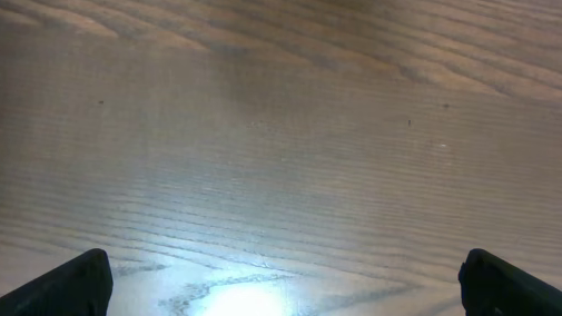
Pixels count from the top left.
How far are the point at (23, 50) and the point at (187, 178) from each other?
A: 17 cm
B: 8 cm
A
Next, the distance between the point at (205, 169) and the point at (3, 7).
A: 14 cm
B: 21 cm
B
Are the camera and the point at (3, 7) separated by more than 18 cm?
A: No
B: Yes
B
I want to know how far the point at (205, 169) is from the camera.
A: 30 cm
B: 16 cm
A
